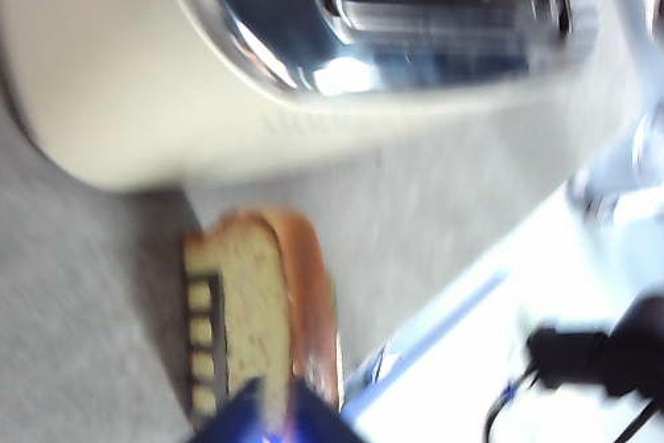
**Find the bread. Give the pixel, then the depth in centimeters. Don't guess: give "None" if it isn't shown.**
(255, 300), 26.0 centimetres

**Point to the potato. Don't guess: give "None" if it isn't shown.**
None

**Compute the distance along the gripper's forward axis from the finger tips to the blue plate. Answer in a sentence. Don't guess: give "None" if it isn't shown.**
None

